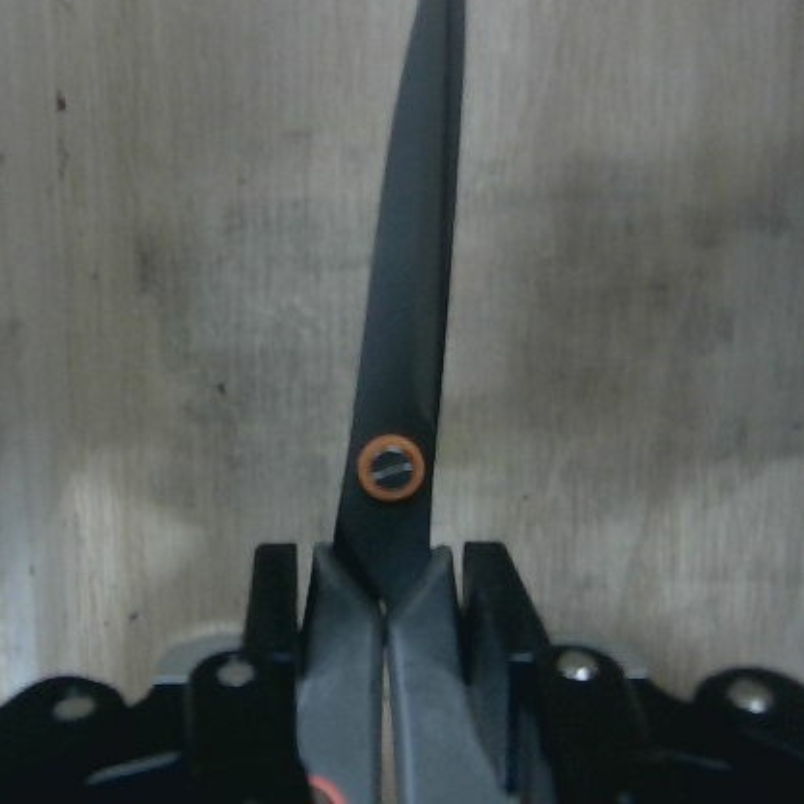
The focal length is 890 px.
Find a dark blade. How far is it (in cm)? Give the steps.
Position in the image: (378, 535)
Edge pixels: (373, 261), (450, 266)
Size in the image = √((450 - 373)² + (266 - 261)²) = 77 px
True size ≈ 1.2 cm
Distance = focal length × true size / size in the image = 890 × 1.2 / 77 = 13.9 cm
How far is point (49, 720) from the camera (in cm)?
10.3
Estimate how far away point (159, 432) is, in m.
0.170
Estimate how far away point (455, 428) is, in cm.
16.6
